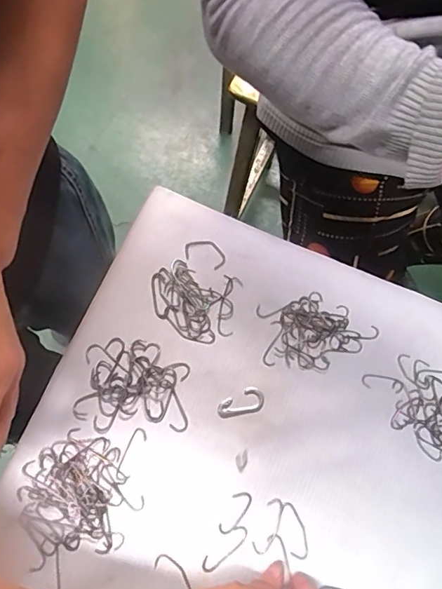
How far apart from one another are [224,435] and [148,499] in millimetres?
75

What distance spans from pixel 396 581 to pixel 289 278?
9.66 inches

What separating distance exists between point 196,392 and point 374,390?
0.481ft

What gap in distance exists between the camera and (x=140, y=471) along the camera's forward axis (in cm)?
37.9

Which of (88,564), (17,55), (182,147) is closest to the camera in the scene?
(17,55)

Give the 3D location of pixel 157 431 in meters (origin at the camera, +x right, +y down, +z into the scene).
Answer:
(-0.050, 0.109, 0.387)

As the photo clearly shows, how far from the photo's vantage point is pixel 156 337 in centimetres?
40.4

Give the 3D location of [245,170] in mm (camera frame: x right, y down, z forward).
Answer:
(40, -201, 786)

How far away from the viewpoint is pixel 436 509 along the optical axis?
1.236 ft

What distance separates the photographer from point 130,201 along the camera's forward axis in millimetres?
1296

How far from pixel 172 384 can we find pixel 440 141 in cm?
25.9

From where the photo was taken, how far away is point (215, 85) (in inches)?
55.75

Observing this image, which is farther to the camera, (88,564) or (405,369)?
(405,369)

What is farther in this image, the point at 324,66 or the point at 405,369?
the point at 405,369

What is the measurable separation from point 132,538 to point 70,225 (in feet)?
0.897

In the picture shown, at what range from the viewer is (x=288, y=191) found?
2.029 feet

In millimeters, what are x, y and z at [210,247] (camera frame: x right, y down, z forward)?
(-9, -41, 428)

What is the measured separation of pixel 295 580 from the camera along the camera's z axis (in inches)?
14.07

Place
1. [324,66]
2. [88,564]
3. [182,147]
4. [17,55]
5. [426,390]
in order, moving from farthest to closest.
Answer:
[182,147] > [426,390] > [88,564] > [324,66] > [17,55]

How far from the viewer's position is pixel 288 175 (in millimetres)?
601

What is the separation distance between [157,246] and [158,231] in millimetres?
15

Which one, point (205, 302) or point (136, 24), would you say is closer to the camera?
point (205, 302)

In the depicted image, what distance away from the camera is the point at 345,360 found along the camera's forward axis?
40.7 centimetres
